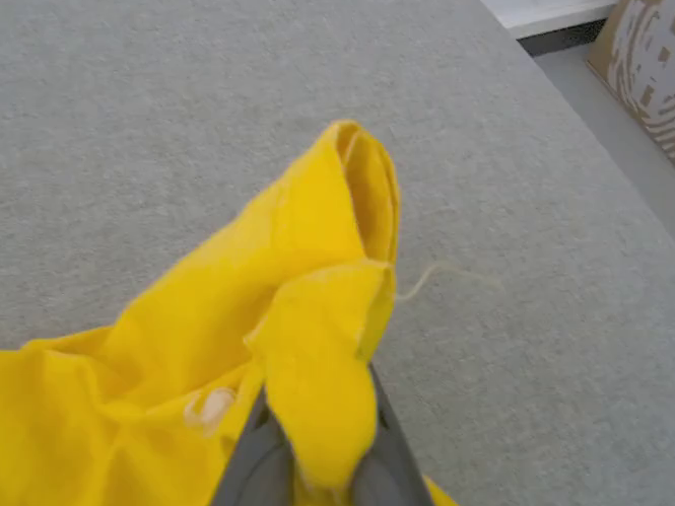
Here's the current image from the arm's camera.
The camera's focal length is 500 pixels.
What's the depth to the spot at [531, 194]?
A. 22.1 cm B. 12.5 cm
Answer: A. 22.1 cm
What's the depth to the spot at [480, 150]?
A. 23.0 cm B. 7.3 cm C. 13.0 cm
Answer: A. 23.0 cm
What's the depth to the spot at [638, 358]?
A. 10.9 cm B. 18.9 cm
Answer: B. 18.9 cm
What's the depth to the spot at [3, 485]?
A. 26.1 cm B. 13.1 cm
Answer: B. 13.1 cm
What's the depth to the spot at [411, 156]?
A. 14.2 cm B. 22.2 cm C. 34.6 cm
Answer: B. 22.2 cm
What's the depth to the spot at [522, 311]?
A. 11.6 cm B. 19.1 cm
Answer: B. 19.1 cm
